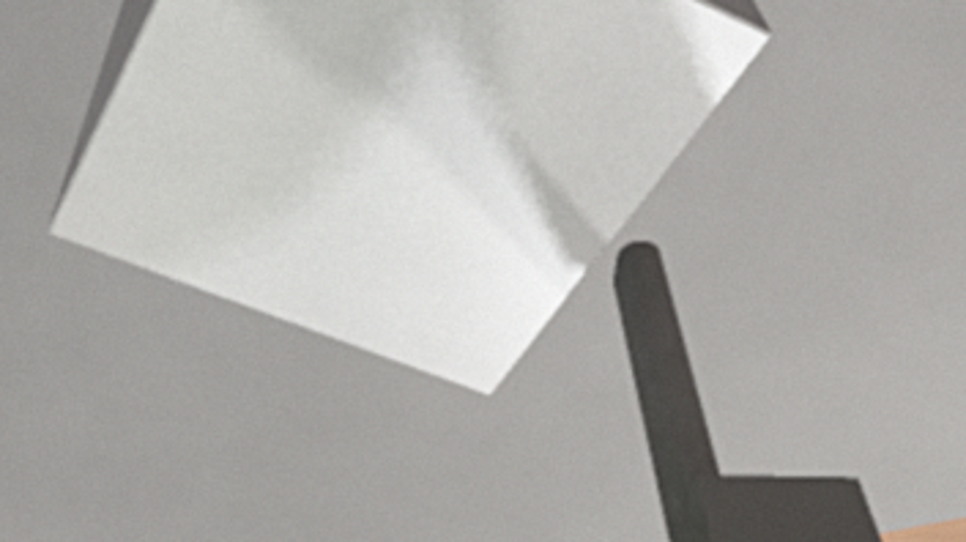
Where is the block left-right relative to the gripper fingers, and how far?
Right by 0.5 in.
